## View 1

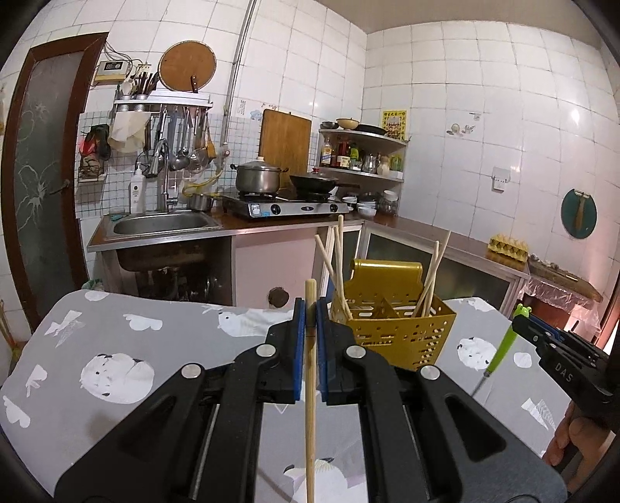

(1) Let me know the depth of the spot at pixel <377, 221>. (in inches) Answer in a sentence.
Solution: The camera is 61.7 in from the spot at pixel <377, 221>.
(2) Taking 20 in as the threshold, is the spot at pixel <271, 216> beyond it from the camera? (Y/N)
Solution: Y
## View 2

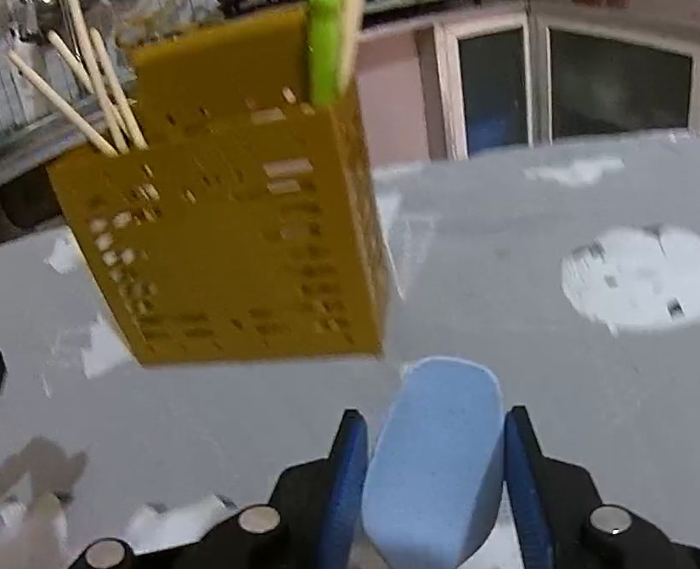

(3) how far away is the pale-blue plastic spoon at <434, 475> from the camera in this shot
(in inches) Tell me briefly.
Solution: Roughly 4.2 in from the viewpoint.
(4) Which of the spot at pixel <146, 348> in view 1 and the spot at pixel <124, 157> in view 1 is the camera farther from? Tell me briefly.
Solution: The spot at pixel <124, 157> in view 1, by depth.
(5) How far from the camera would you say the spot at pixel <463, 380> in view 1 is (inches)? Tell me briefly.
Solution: Maybe 11.2 in.
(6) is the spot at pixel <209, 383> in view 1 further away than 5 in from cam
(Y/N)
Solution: N
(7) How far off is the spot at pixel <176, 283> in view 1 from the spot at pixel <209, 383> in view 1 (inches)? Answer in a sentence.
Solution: The distance is about 47.8 in.
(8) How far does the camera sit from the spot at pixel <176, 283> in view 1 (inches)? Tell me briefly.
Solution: Maybe 42.5 in.
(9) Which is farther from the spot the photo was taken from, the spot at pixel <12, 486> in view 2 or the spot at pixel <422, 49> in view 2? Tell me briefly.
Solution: the spot at pixel <422, 49> in view 2
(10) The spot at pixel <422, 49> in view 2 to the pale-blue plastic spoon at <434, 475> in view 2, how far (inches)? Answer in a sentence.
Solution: That's roughly 51.0 in.
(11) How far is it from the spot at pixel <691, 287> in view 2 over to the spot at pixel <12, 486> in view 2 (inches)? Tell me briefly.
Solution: Close to 15.9 in.
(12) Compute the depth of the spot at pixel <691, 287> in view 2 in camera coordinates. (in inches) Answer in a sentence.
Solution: Its depth is about 9.9 in.
